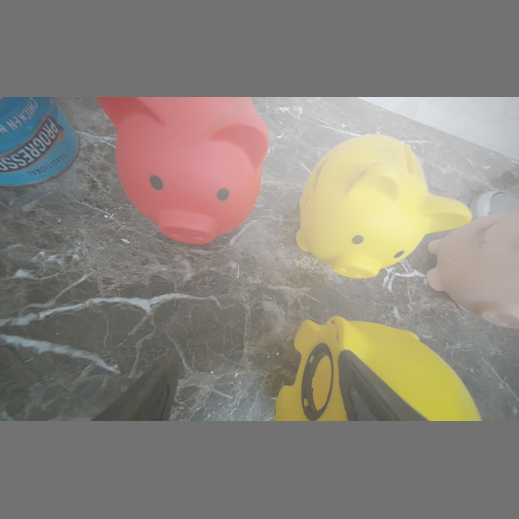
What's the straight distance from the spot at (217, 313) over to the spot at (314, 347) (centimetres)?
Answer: approx. 8.6 cm
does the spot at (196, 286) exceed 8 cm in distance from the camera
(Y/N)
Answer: Y
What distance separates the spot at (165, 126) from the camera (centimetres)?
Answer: approx. 8.9 cm
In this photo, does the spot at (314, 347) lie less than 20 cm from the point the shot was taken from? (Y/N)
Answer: Y
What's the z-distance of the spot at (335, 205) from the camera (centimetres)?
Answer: approx. 13.5 cm
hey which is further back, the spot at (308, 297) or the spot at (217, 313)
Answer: the spot at (308, 297)
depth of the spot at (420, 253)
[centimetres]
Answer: approx. 25.6 cm
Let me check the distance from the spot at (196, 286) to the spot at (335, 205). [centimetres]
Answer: approx. 13.3 cm
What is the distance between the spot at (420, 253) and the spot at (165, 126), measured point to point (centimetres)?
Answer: approx. 32.7 cm
